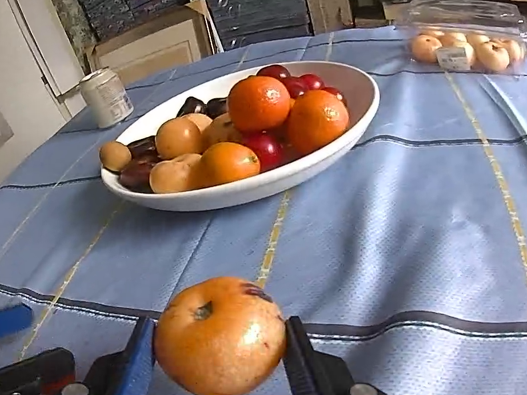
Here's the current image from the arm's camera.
Query: From the camera's point of view, is the orange persimmon or the bench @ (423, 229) farther away?
Result: The bench
Query: Tell me how wide the orange persimmon is. Report lengths in centimeters.
Result: About 4.1 cm
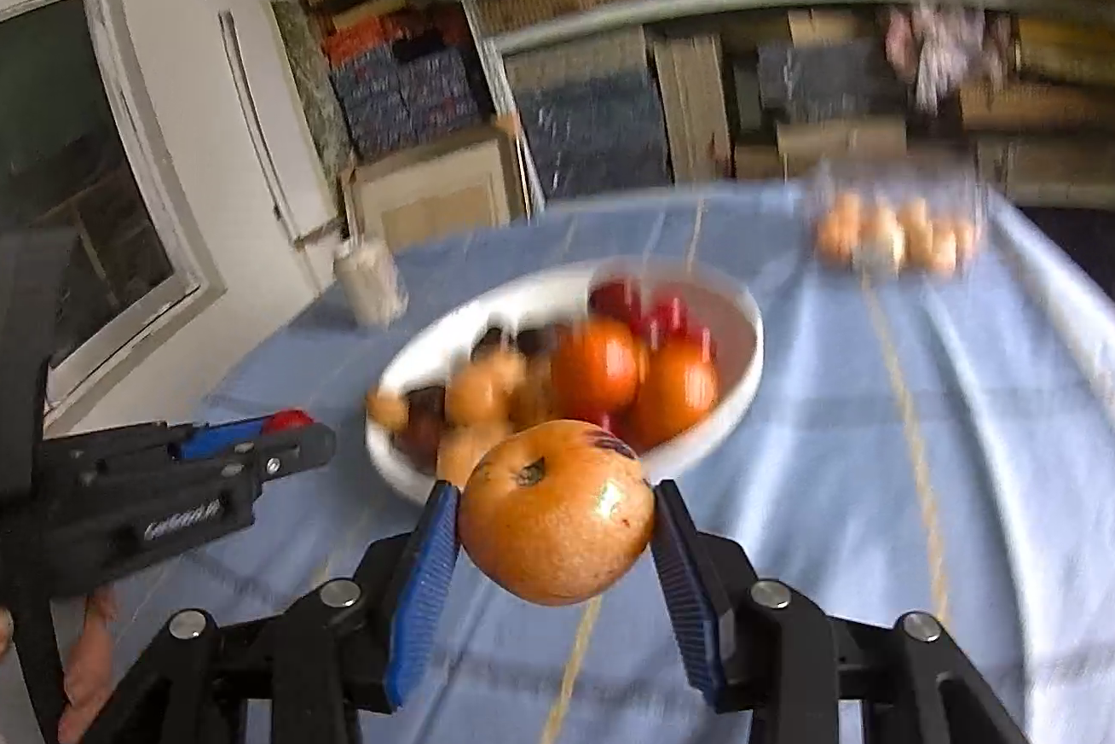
Query: Tell me how wide the orange-yellow fruit is. Report lengths in centimeters.
Result: About 4.2 cm
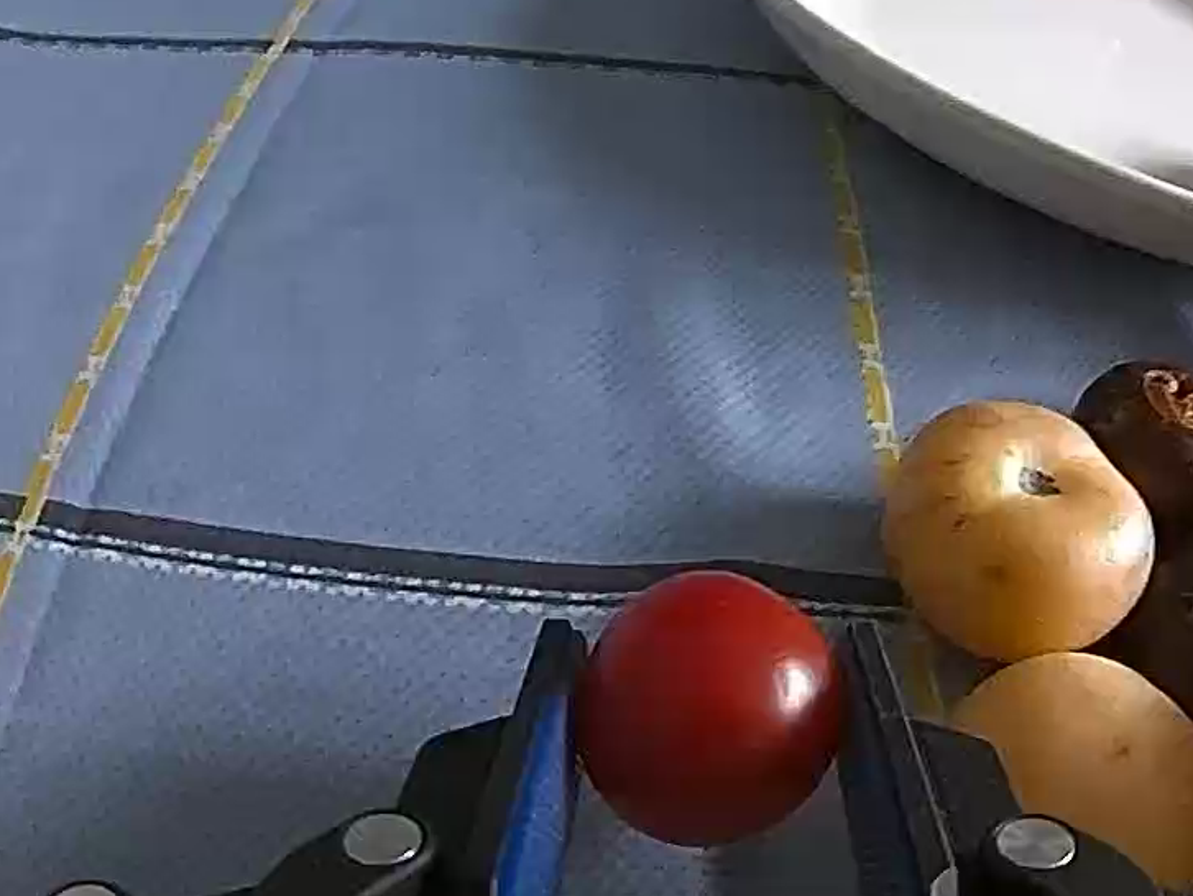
Query: Tell me how wide the small round red fruit is. Report lengths in centimeters.
Result: About 3.0 cm
